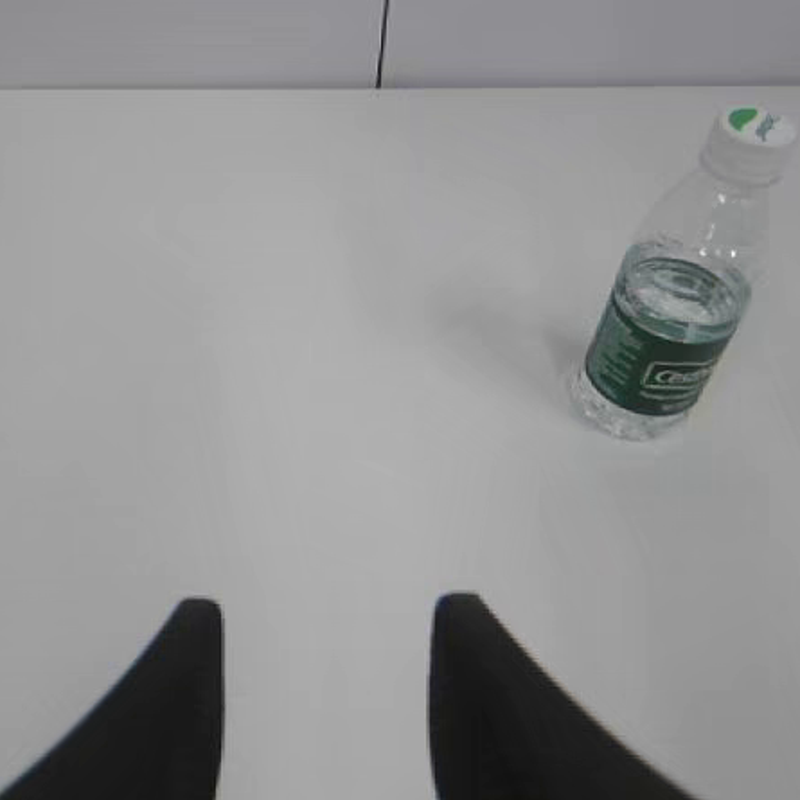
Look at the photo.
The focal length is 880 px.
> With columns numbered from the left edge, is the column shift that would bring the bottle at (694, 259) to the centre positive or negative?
negative
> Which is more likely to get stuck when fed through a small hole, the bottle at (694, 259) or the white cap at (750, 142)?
the bottle
